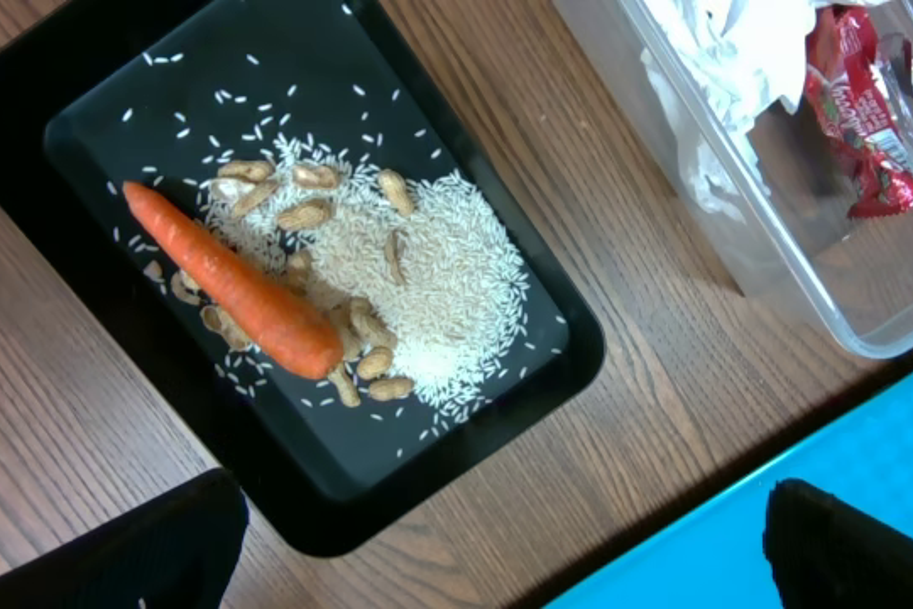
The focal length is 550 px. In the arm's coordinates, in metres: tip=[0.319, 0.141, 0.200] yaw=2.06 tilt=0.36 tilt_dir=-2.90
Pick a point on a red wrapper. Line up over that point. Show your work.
Red wrapper: pixel (852, 95)
Where the gripper would land: (471, 328)
Gap right in the picture ≈ 0.175 m
Gap up in the picture ≈ 0.115 m
Picture right, in the arm's axes = (cos(yaw), sin(yaw)) = (cos(2.06), sin(2.06)) = (-0.470, 0.883)
Picture up, in the arm's axes = (-sin(yaw), cos(yaw)) = (-0.883, -0.470)
Move = gap right × picture right + gap up × picture up = 0.175 × (-0.470, 0.883) + 0.115 × (-0.883, -0.470) = (-0.184, 0.100) m
New position = tip + move = (0.319, 0.141) + (-0.184, 0.100) = (0.135, 0.241) m
Length of the move = √((-0.184)² + 0.100²) = 0.209 m
Lined up before moving (within 0.02 m)? 0.209 ≥ 0.02, so no
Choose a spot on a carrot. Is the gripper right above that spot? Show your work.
Carrot: pixel (293, 332)
Where the gripper would land: (471, 328)
Gap right in the picture ≈ -0.085 m
Gap up in the picture ≈ 0.001 m
Picture right, in the arm's axes = (cos(yaw), sin(yaw)) = (cos(2.06), sin(2.06)) = (-0.470, 0.883)
Picture up, in the arm's axes = (-sin(yaw), cos(yaw)) = (-0.883, -0.470)
Move = gap right × picture right + gap up × picture up = -0.085 × (-0.470, 0.883) + 0.001 × (-0.883, -0.470) = (0.039, -0.076) m
New position = tip + move = (0.319, 0.141) + (0.039, -0.076) = (0.358, 0.065) m
Length of the move = √(0.039² + (-0.076)²) = 0.085 m
Lined up (within 0.02 m)? 0.085 ≥ 0.02, so no
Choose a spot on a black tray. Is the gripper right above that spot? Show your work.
Black tray: pixel (71, 61)
Where the gripper would land: (471, 328)
Gap right in the picture ≈ -0.188 m
Gap up in the picture ≈ 0.127 m
Picture right, in the arm's axes = (cos(yaw), sin(yaw)) = (cos(2.06), sin(2.06)) = (-0.470, 0.883)
Picture up, in the arm's axes = (-sin(yaw), cos(yaw)) = (-0.883, -0.470)
Move = gap right × picture right + gap up × picture up = -0.188 × (-0.470, 0.883) + 0.127 × (-0.883, -0.470) = (-0.024, -0.226) m
New position = tip + move = (0.319, 0.141) + (-0.024, -0.226) = (0.295, -0.085) m
Length of the move = √((-0.024)² + (-0.226)²) = 0.227 m
Lined up (within 0.02 m)? 0.227 ≥ 0.02, so no
